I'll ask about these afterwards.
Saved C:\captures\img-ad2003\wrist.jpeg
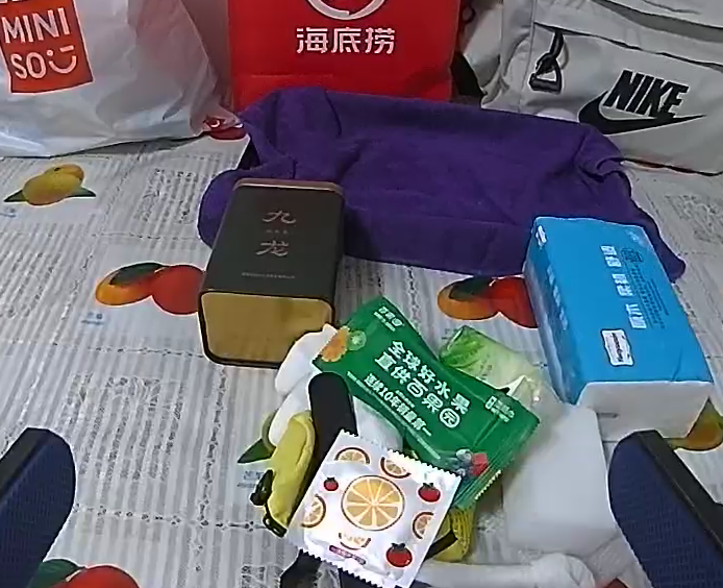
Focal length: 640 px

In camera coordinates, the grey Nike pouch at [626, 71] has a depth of 57.5cm.
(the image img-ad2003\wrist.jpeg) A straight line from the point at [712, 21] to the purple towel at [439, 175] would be 35.1cm long.
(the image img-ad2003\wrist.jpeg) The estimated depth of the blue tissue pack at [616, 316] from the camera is 36.2cm.
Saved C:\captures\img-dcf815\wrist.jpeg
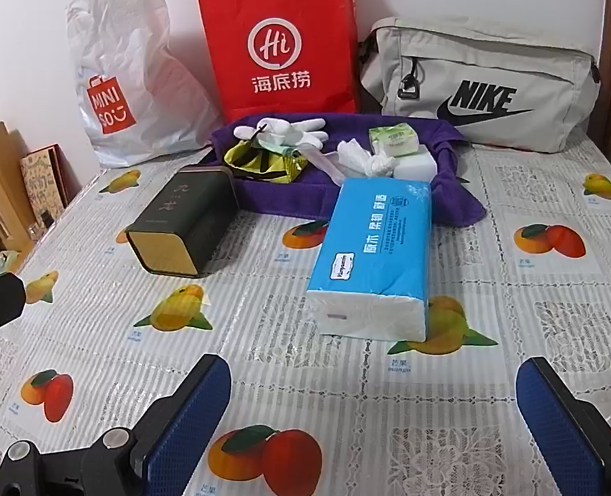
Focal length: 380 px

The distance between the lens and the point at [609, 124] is 55.9cm.
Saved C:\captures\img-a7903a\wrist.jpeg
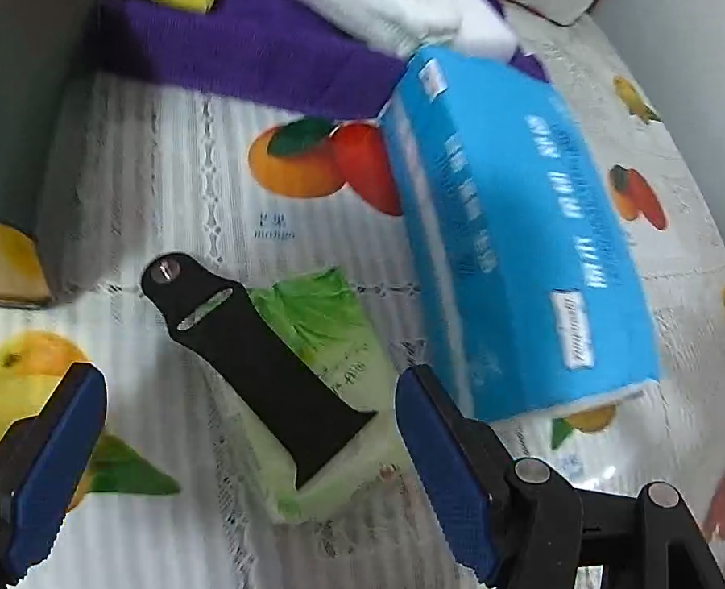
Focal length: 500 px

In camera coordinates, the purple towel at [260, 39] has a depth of 18.6cm.
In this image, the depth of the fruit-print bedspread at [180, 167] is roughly 18.4cm.
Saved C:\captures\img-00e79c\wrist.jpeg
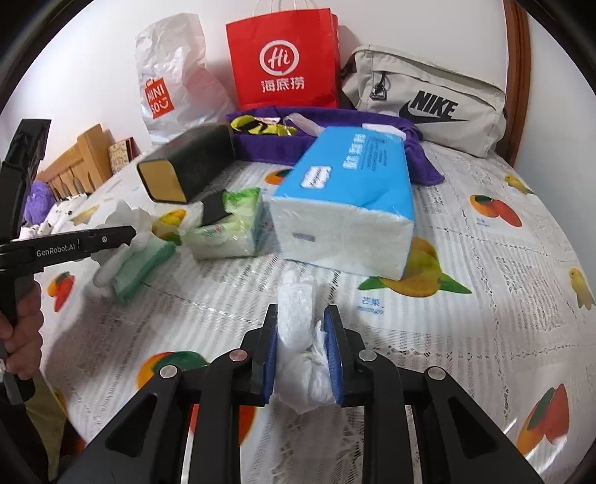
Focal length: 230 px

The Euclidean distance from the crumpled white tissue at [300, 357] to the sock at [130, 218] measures 20.6cm.
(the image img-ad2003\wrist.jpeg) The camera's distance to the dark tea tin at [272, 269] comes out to 37.0cm.
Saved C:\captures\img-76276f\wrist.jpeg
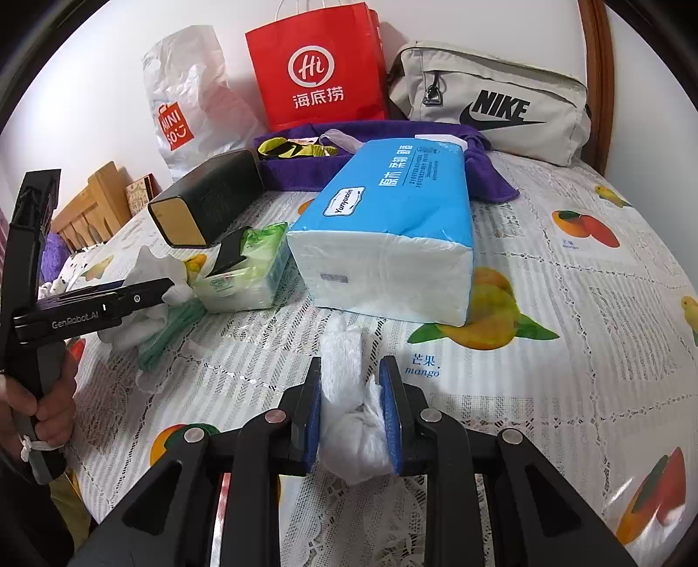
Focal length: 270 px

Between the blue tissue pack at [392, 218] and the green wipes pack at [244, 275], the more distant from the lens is the green wipes pack.
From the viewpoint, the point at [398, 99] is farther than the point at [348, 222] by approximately 25.5cm.
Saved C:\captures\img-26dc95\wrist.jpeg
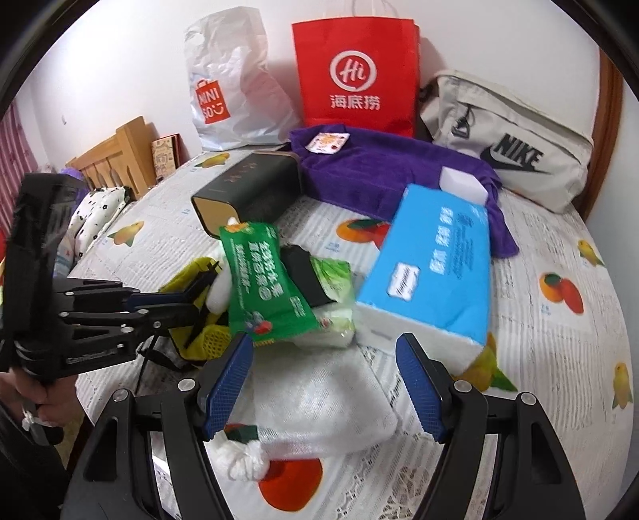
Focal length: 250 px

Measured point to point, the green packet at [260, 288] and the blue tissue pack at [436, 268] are 12.1cm apart.
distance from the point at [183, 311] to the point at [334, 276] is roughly 12.1cm
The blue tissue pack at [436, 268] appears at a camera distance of 14.9cm.
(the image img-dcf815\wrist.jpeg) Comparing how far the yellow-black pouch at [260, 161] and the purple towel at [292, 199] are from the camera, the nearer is the purple towel.
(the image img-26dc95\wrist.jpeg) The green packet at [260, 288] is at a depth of 17.0cm.
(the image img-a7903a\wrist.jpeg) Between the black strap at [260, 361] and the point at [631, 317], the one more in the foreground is the black strap at [260, 361].
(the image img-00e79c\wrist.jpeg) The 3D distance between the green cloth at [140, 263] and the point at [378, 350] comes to 19.2cm.
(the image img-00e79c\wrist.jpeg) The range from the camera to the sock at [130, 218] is 17.7cm.
